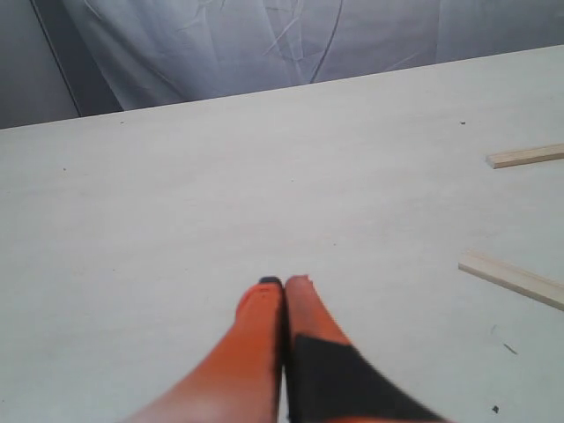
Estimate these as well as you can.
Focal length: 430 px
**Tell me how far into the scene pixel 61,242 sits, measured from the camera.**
Its depth is about 16.9 inches.

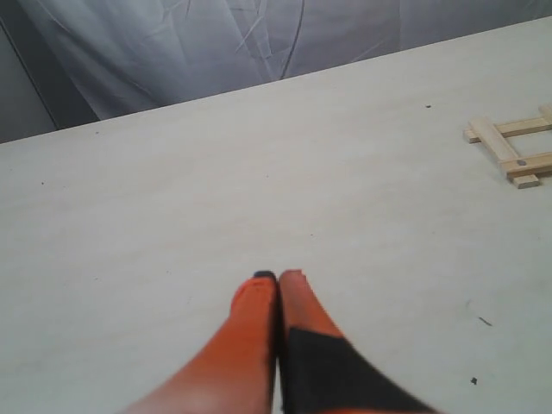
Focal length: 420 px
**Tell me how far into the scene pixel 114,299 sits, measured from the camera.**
Its depth is about 14.1 inches.

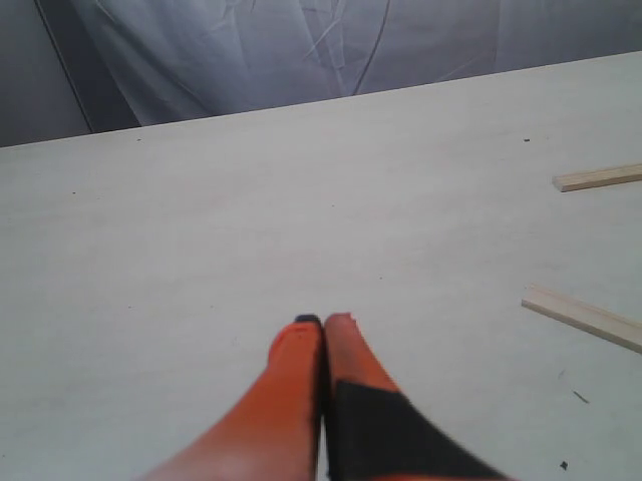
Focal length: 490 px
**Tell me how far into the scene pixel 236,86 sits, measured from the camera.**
Its depth is about 33.2 inches.

